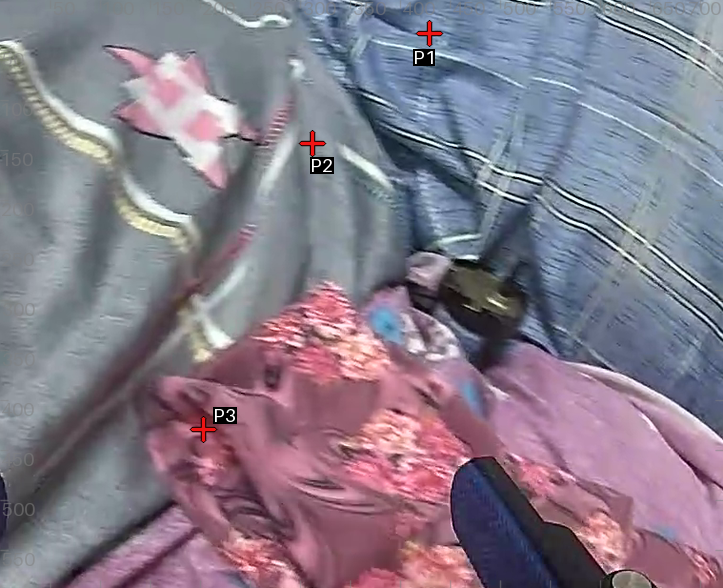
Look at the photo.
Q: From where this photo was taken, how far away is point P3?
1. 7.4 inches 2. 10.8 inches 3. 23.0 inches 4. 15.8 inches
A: 1
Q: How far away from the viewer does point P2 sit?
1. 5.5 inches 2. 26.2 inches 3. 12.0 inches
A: 3
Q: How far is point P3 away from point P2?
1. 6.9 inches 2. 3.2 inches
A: 1
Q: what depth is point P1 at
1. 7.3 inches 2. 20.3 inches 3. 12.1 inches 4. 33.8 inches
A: 3
